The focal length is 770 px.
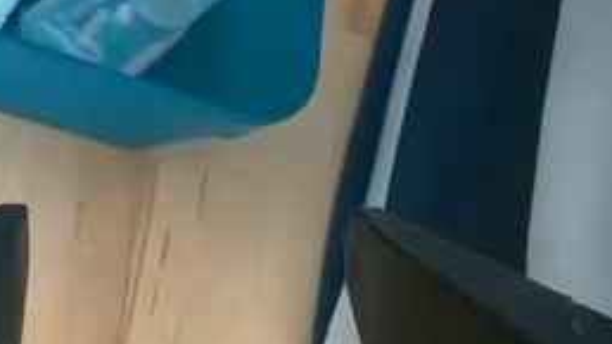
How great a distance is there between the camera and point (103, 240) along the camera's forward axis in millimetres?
224

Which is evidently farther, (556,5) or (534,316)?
(556,5)

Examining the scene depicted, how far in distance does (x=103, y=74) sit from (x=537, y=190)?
97 mm

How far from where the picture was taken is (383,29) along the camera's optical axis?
0.991 feet

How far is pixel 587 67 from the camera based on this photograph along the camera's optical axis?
0.18 meters

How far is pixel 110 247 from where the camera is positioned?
225 mm

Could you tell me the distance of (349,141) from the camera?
28.4 cm

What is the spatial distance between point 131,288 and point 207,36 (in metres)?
0.08

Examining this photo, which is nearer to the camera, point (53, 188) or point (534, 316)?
point (534, 316)

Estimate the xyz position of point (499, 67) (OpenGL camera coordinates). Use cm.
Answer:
(4.9, 2.8, -21.3)

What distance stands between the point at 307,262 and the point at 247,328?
32 millimetres

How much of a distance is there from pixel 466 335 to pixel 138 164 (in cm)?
16.6

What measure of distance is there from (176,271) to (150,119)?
2.32 inches

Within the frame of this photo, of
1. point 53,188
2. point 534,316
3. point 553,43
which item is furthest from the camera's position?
point 53,188

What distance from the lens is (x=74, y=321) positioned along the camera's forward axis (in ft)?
0.70

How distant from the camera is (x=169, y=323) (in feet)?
0.76

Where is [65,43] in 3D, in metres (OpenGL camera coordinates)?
(-0.066, 0.035, -0.202)

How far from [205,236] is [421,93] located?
0.268 feet

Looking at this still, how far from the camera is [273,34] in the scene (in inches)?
8.86

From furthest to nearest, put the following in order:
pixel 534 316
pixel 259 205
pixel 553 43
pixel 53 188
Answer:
pixel 259 205, pixel 53 188, pixel 553 43, pixel 534 316

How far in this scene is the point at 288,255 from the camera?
10.24 inches

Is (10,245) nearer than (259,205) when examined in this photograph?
Yes

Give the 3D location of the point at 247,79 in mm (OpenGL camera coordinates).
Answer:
(-18, 27, -226)
